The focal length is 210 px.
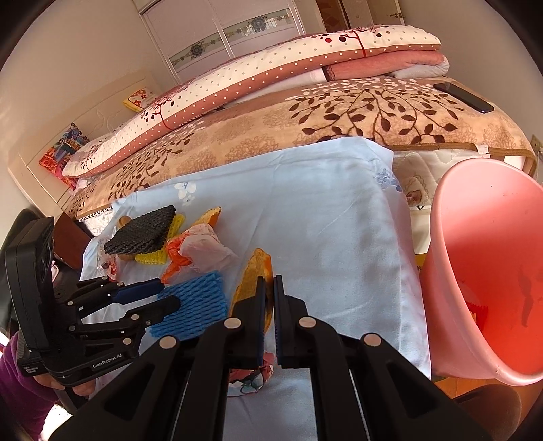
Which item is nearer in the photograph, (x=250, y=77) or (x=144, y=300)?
(x=144, y=300)

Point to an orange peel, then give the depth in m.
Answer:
(255, 275), 0.119 m

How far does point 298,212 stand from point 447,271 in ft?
0.50

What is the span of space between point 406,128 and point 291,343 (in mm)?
345

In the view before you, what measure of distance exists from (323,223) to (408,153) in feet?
0.79

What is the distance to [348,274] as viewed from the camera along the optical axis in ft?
0.50

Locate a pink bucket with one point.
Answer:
[489, 271]

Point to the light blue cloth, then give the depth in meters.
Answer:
(305, 210), 0.211 meters

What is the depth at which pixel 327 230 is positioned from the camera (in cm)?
18.7

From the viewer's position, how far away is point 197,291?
0.18 metres

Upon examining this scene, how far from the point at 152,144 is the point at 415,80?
0.83 m

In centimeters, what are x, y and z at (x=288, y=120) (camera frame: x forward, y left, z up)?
(34.0, -3.5, 19.9)

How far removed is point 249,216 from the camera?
23.4cm

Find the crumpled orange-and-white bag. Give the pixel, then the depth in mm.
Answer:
(193, 251), 175 mm

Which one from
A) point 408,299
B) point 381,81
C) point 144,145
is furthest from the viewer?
point 144,145

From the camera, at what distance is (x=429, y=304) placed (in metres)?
0.12

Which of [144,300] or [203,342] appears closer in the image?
[203,342]

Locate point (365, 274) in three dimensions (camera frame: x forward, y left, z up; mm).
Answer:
(146, -73, -34)

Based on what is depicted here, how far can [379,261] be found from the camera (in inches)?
5.62

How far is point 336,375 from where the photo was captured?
0.162 feet

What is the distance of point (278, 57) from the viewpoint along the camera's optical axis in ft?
1.23

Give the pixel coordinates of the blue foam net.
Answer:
(197,305)
